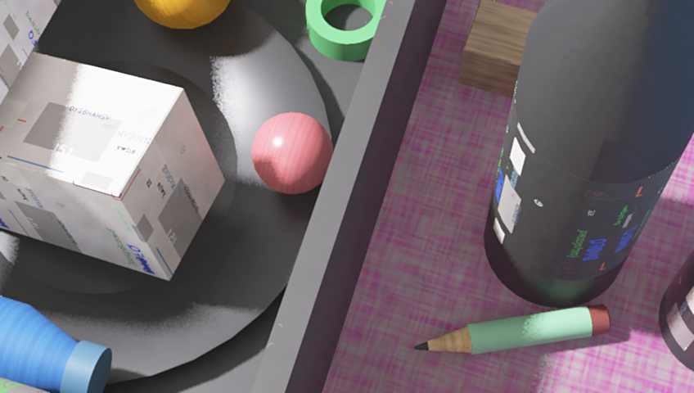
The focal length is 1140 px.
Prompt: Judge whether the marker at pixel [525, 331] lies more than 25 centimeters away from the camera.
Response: Yep.

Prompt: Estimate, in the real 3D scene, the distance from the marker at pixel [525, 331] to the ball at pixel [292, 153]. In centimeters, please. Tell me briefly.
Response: Looks like 14.8 centimeters.

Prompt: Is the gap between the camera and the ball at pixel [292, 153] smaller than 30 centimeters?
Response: Nope.

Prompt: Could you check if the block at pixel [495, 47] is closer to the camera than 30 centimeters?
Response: Nope.

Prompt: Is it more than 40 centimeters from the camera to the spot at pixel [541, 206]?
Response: Yep.

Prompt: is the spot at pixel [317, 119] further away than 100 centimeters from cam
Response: Nope.

